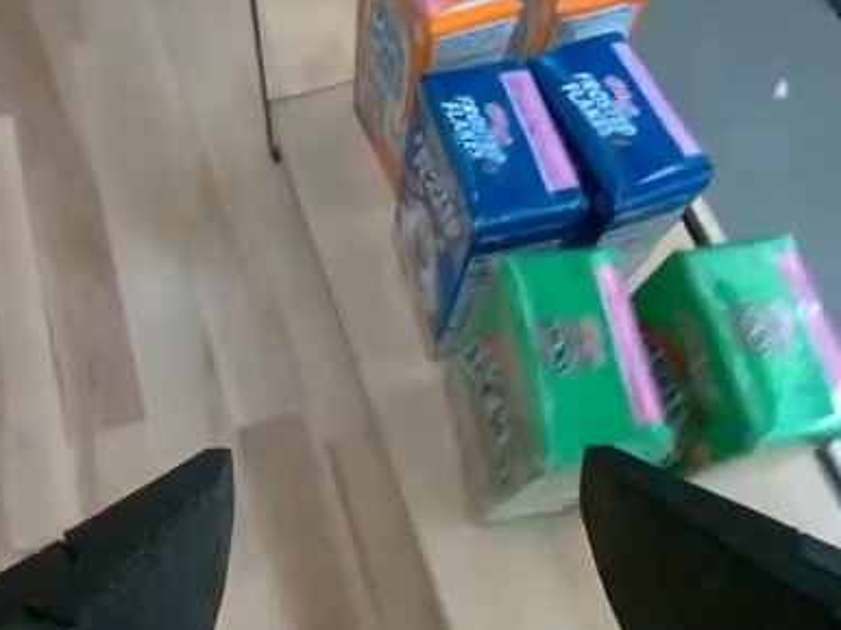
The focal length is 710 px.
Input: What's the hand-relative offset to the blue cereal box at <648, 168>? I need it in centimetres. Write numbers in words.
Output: Nine centimetres right / three centimetres up / sixteen centimetres forward
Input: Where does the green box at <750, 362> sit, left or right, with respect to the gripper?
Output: Right
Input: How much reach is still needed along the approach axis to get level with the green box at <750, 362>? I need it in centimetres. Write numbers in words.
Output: Eleven centimetres
